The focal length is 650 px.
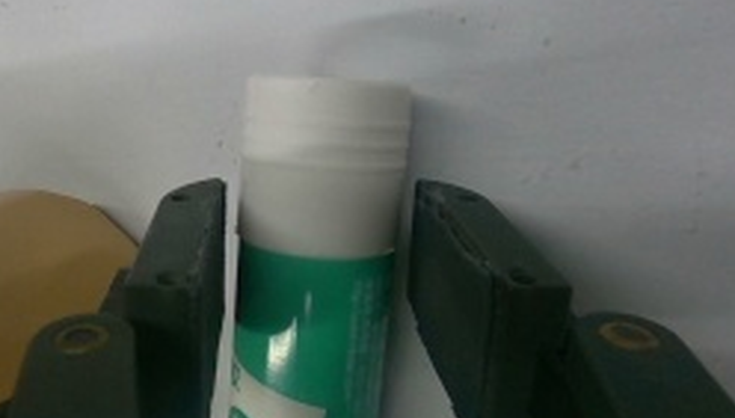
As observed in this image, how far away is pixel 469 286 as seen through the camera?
7.5cm

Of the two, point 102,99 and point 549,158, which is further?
point 102,99

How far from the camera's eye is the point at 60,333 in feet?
0.21

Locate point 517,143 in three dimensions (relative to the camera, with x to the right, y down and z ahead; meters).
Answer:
(0.022, -0.010, 0.102)

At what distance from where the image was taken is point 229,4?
0.389ft

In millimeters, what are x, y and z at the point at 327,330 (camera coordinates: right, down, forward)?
(-5, 15, 83)

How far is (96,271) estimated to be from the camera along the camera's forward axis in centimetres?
11.7

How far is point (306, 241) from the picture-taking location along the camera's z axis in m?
0.08

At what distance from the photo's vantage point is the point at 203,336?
70mm

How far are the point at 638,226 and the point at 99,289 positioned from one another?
0.298 feet

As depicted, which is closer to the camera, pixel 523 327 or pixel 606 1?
pixel 523 327

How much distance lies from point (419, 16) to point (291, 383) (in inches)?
2.37

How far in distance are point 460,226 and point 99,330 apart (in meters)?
0.04

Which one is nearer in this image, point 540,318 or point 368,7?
point 540,318

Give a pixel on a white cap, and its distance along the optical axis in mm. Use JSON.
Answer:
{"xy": [324, 170], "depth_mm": 81}

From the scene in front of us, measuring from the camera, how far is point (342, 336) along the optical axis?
83mm

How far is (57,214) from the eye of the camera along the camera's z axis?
0.12 m

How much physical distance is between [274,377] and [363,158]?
0.03 metres
